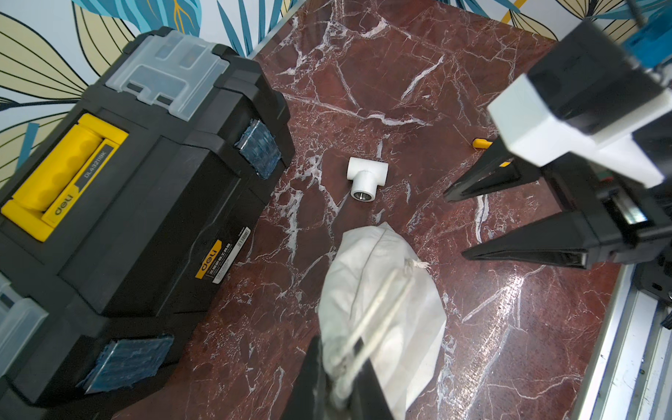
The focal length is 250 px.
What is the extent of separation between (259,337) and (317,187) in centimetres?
22.9

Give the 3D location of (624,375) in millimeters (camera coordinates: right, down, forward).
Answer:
(343, 184, 298)

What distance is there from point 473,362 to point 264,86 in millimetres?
414

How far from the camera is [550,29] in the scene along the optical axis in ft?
1.66

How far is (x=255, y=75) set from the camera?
281 millimetres

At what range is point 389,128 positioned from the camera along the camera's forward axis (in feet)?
1.45

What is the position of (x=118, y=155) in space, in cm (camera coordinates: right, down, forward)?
(-22.1, -5.3, 25.0)

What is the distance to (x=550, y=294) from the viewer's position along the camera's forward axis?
33.4 centimetres

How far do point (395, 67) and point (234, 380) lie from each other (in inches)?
22.10

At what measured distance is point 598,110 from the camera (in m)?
0.10

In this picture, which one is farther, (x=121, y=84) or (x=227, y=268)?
(x=227, y=268)

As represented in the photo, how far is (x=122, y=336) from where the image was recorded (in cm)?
23.6

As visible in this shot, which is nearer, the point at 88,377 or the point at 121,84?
the point at 88,377

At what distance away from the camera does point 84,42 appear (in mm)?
339

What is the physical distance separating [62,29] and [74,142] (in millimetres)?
178

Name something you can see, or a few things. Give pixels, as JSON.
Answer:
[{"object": "bag", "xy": [387, 291]}]

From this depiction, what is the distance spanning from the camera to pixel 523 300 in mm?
335

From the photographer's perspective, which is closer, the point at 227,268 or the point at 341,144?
the point at 227,268
